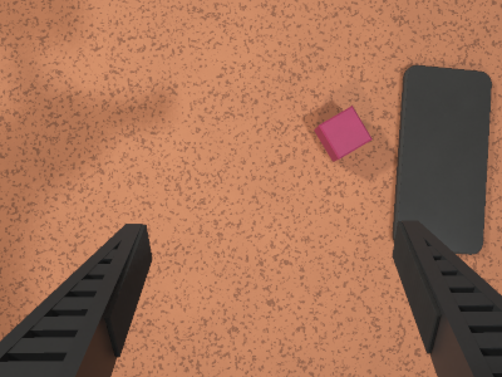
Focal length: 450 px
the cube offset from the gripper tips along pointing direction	22.0 centimeters.
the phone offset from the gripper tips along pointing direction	23.3 centimeters.
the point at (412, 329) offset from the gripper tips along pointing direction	16.2 centimeters.
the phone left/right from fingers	Right by 14.2 centimeters.
